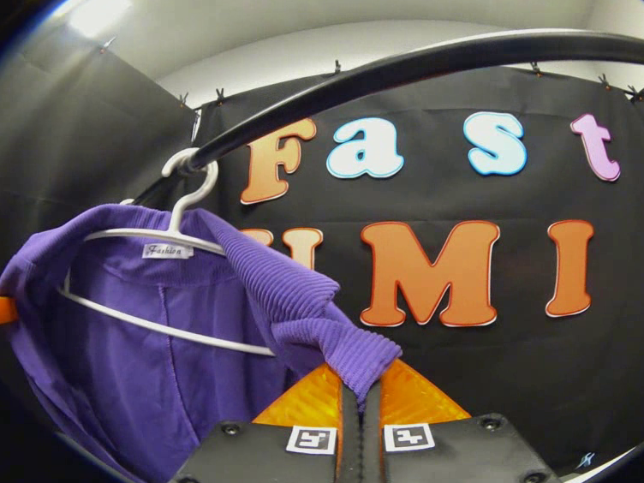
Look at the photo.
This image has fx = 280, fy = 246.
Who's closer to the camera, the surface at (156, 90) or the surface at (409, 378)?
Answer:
The surface at (409, 378).
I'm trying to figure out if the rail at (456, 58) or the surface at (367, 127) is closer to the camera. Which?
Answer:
The rail at (456, 58).
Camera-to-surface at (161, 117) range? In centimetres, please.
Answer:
Around 90.0 cm.
